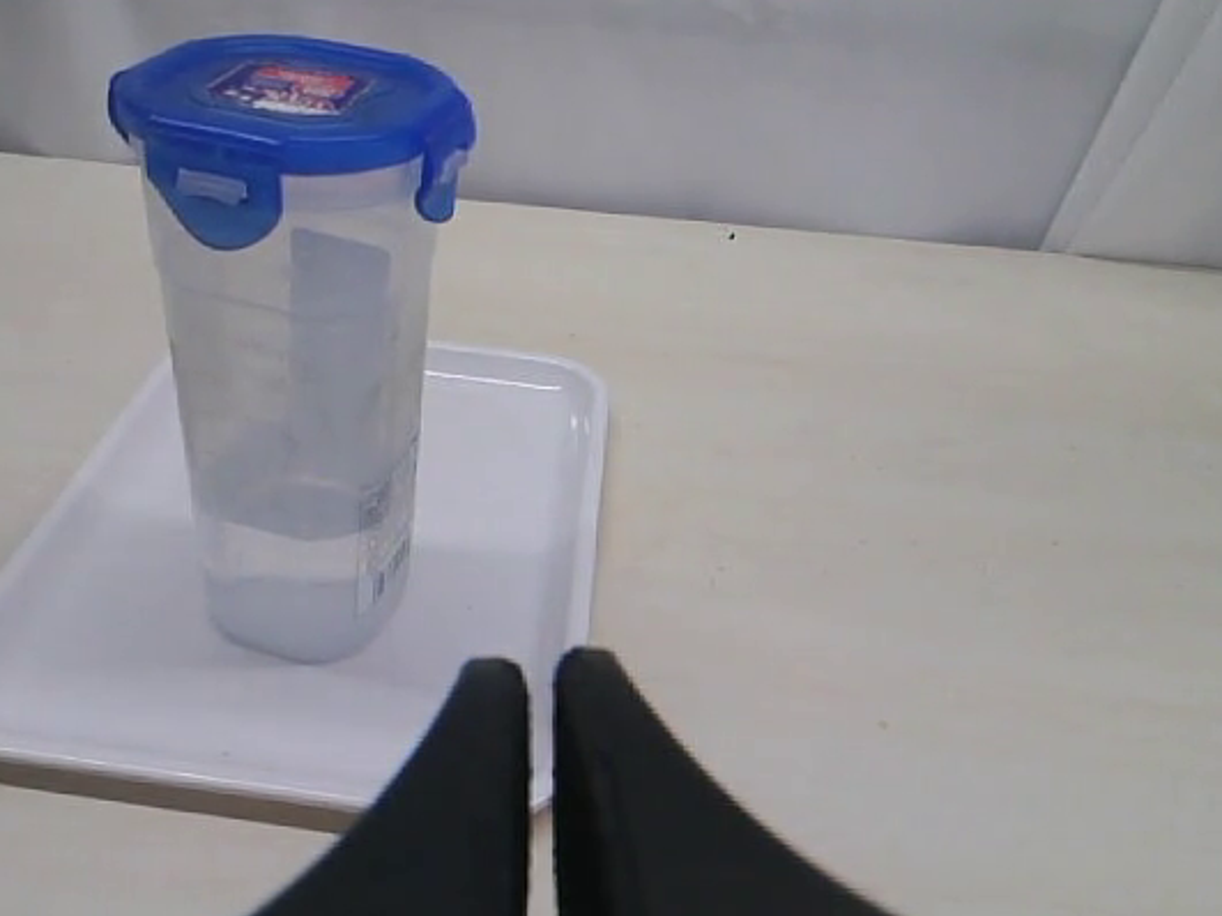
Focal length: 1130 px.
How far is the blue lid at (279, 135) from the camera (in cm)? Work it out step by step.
Physical size ≈ 8.1 cm
Edge pixels: (144, 154), (470, 110)
Size in pixels = √((470 − 144)² + (154 − 110)²) = 329 px
Depth = focal length × physical size / size in pixels = 1130 × 8.1 / 329 = 27.8 cm
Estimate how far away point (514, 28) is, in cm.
66.6
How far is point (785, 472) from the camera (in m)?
0.498
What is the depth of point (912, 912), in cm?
32.1
